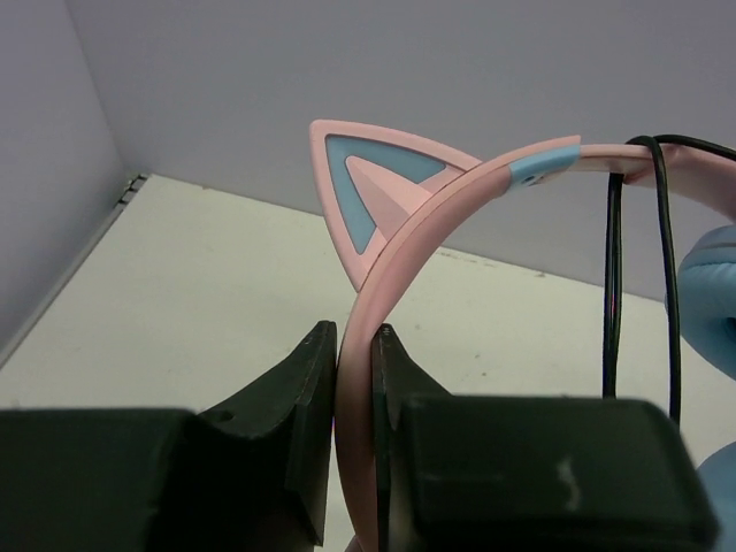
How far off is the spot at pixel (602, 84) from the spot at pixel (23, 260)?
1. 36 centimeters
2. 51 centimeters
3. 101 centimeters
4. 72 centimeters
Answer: 4. 72 centimeters
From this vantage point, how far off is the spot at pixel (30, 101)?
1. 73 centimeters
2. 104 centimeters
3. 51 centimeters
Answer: 3. 51 centimeters
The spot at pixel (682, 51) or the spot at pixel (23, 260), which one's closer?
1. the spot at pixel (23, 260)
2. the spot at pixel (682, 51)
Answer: 2. the spot at pixel (682, 51)
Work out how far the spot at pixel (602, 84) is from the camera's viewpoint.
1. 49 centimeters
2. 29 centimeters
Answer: 1. 49 centimeters
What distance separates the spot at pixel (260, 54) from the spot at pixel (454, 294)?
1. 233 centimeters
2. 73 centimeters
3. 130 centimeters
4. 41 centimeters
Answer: 4. 41 centimeters
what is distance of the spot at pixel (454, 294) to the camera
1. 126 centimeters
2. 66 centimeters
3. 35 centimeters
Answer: 2. 66 centimeters
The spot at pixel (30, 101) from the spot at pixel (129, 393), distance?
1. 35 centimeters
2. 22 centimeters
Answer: 1. 35 centimeters
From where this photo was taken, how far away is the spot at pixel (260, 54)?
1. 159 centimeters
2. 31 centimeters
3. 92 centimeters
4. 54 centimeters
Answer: 4. 54 centimeters
